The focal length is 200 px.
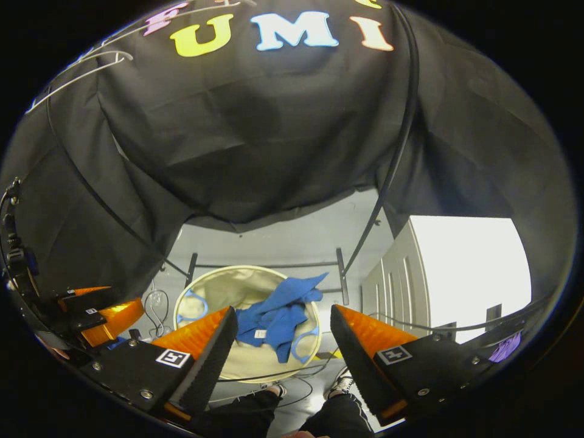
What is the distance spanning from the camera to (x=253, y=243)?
112.8 centimetres

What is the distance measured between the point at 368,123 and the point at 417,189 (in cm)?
49.8

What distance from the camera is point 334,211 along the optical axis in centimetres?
122.2

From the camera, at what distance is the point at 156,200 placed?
0.916m

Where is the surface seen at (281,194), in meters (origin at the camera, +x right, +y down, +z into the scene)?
(-0.053, -0.151, 1.041)

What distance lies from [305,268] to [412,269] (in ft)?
2.192

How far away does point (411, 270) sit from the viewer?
1.265ft

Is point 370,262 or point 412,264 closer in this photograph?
point 412,264

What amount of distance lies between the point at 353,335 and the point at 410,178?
1148 millimetres

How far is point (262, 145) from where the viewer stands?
2.647 feet

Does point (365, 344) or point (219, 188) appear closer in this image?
point (365, 344)

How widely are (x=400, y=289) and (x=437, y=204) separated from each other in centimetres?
67.9

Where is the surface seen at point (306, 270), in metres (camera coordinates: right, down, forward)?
(0.077, 0.305, 0.988)

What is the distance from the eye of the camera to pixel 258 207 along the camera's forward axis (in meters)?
1.069

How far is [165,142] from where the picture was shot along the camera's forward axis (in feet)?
2.295

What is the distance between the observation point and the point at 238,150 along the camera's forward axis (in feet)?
2.648
